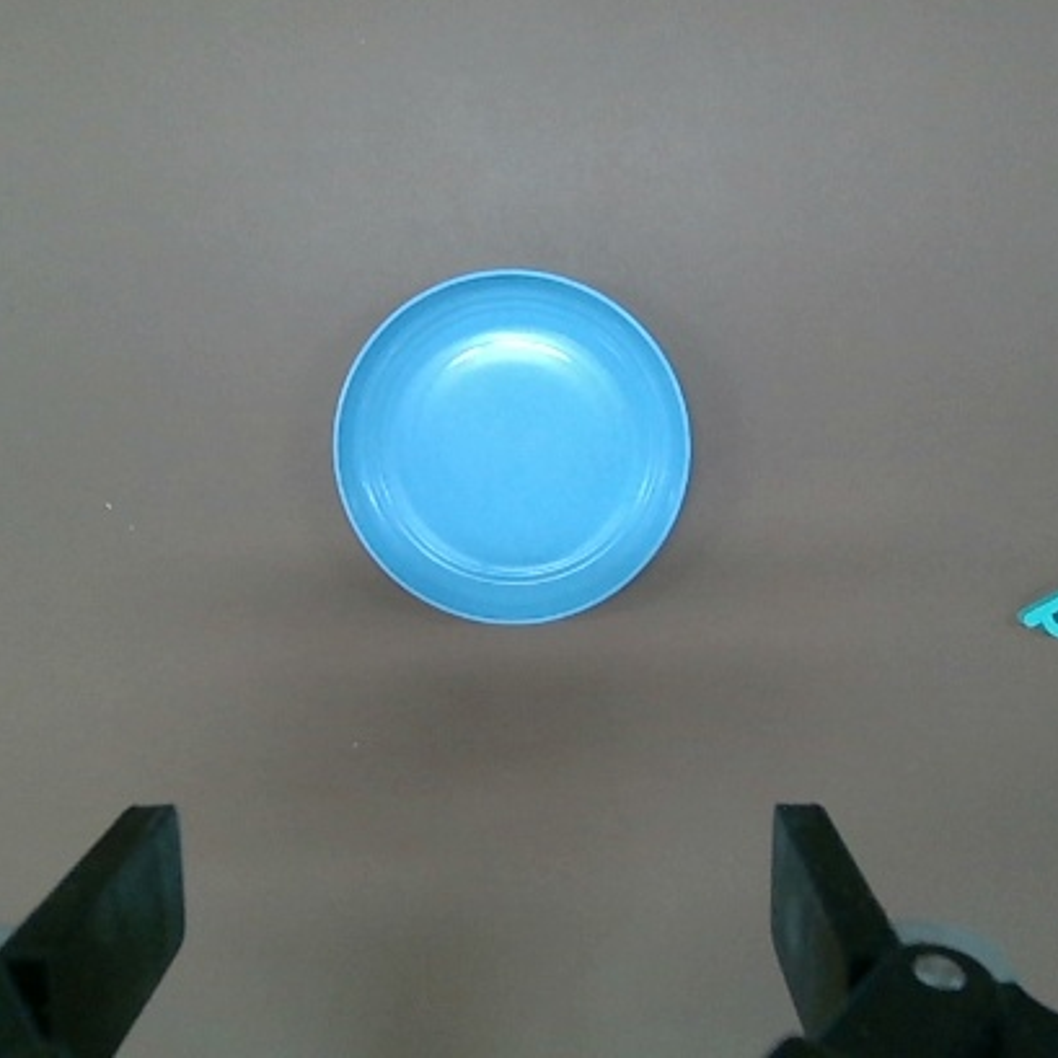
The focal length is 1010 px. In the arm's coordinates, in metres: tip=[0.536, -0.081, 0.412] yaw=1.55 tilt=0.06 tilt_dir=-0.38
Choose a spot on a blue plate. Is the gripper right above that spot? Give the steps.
Blue plate: pixel (510, 425)
Going straight down, the gripper lands at: (541, 452)
Offset right in the image ≈ -0.016 m
Offset up in the image ≈ 0.016 m
Image right, in the arm's axes = (cos(yaw), sin(yaw)) = (cos(1.55), sin(1.55)) = (0.021, 1.000)
Image up, in the arm's axes = (-sin(yaw), cos(yaw)) = (-1.000, 0.021)
Move = offset right · image right + offset up · image up = -0.016 · (0.021, 1.000) + 0.016 · (-1.000, 0.021) = (-0.016, -0.016) m
Goal = tip + move = (0.536, -0.081) + (-0.016, -0.016) = (0.520, -0.097) m
Distance to move = √((-0.016)² + (-0.016)²) = 0.023 m
Lined up (within 0.02 m)? 0.023 ≥ 0.02, so no
